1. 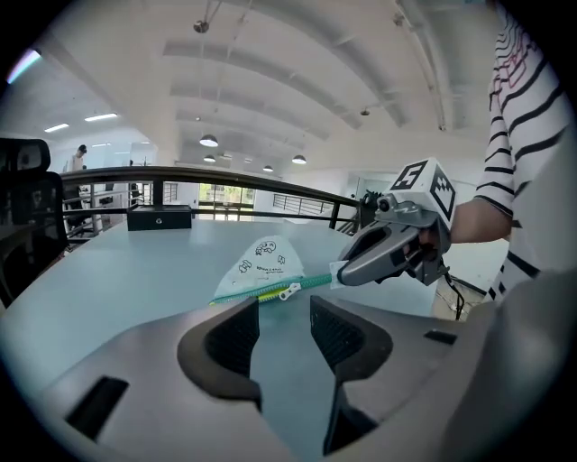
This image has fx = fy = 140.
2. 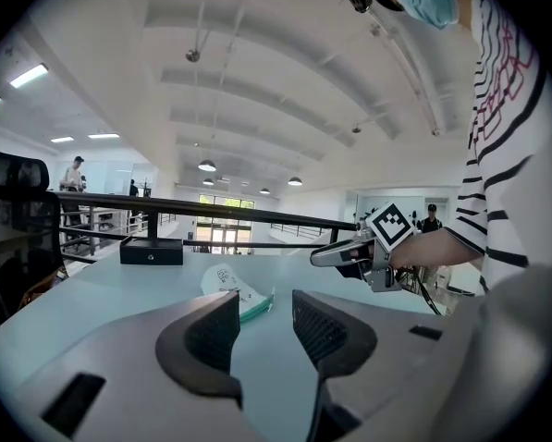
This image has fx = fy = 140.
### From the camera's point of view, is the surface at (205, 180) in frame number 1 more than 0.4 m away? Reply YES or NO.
YES

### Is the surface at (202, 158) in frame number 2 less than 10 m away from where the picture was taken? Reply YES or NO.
YES

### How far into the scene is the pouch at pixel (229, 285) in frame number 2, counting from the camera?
0.34 m

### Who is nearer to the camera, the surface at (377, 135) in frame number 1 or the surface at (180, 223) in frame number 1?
The surface at (180, 223) in frame number 1

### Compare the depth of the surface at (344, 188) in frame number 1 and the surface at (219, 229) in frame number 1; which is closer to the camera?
The surface at (219, 229) in frame number 1

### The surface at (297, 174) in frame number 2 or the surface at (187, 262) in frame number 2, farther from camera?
The surface at (297, 174) in frame number 2

